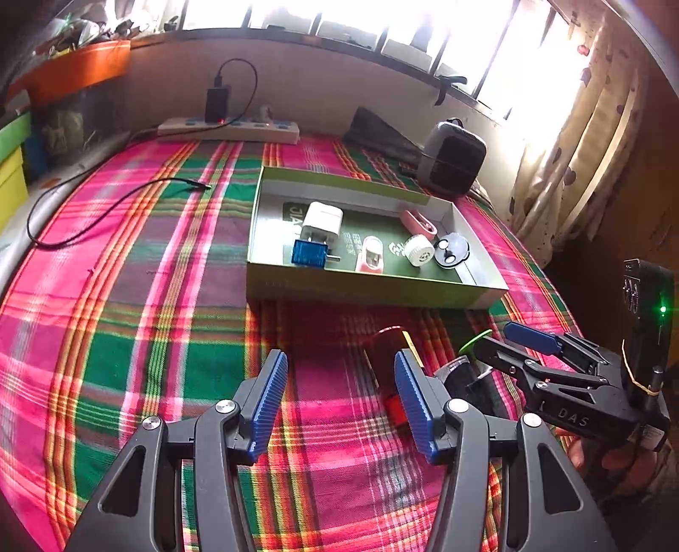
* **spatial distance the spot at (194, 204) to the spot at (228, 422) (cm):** 23.4
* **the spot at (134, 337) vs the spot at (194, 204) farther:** spot at (194, 204)
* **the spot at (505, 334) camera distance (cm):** 21.0
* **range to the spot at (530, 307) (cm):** 28.5
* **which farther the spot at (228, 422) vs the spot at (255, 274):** spot at (255, 274)
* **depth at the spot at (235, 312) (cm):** 16.7
